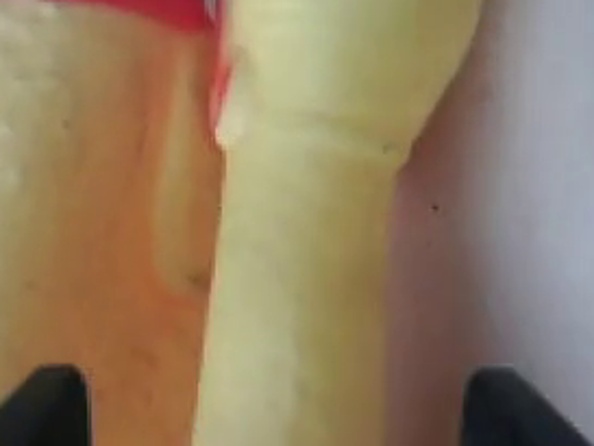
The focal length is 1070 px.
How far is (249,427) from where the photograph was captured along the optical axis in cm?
14.9

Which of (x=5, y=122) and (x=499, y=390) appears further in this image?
(x=5, y=122)

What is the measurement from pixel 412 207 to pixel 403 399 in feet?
0.109

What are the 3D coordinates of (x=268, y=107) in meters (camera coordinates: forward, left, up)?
(0.157, 0.004, 0.017)

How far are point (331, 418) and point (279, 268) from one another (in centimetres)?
2.2

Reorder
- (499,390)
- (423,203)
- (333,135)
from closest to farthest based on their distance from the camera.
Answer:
1. (499,390)
2. (333,135)
3. (423,203)

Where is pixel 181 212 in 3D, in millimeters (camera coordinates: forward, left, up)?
(182, 20, 2)

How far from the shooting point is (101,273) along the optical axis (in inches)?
6.68

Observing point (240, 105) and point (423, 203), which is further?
point (423, 203)

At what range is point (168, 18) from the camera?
17.8 cm

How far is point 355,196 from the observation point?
0.155 meters

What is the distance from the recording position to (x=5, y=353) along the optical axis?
0.159 m

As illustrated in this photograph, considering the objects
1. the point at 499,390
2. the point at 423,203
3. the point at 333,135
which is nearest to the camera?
the point at 499,390

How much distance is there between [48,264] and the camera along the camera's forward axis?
0.163 m

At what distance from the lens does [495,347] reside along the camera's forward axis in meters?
0.176

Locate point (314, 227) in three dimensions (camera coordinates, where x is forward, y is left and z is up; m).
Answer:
(0.155, -0.003, -0.001)

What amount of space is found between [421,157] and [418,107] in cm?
3.1

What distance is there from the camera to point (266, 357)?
5.99 inches

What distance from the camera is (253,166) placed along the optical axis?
0.158 meters

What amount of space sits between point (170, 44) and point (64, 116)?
0.079 ft

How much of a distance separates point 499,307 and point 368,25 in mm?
54

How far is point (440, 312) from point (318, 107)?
4.9 cm

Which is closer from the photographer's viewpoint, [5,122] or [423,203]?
[5,122]
